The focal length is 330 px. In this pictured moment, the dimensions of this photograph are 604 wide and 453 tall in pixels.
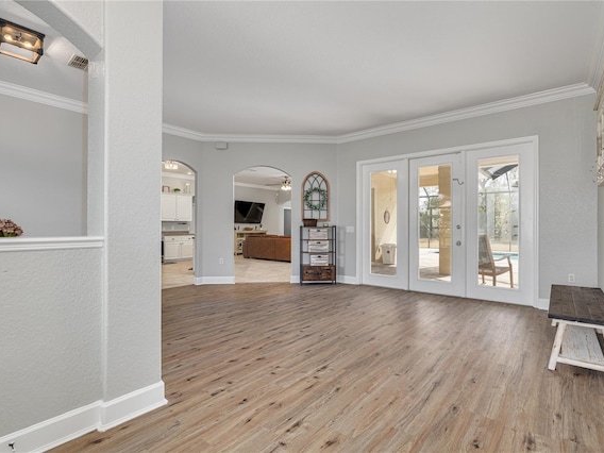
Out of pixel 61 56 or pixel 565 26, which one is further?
pixel 61 56

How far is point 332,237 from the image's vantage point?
6.14 m

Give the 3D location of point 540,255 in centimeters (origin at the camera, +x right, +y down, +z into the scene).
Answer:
(303, 37, 415)

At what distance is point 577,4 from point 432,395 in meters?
3.09

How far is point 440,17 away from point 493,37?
659 mm

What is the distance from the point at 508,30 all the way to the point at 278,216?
1195cm

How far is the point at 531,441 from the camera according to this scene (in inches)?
64.2

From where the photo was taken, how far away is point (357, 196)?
594cm

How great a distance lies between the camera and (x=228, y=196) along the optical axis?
6.17 metres

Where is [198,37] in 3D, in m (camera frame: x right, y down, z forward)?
(-0.93, -1.70, 2.96)

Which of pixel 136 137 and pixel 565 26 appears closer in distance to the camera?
pixel 136 137

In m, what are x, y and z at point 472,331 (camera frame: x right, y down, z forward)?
(1.74, 1.06, 3.33)

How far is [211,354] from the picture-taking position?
2.75 metres

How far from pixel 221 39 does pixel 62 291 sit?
2.48m

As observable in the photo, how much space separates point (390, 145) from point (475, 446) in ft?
15.5

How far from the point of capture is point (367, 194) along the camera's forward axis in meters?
5.93

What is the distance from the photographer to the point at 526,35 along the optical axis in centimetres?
290

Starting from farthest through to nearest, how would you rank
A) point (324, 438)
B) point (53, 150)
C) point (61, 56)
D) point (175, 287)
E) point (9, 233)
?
point (175, 287) → point (53, 150) → point (61, 56) → point (9, 233) → point (324, 438)

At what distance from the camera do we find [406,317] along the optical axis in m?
3.83

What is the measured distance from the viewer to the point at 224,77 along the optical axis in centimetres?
377

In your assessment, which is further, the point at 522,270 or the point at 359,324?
the point at 522,270

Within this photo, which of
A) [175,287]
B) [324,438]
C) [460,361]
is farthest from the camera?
[175,287]

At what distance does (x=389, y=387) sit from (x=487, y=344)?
136 centimetres
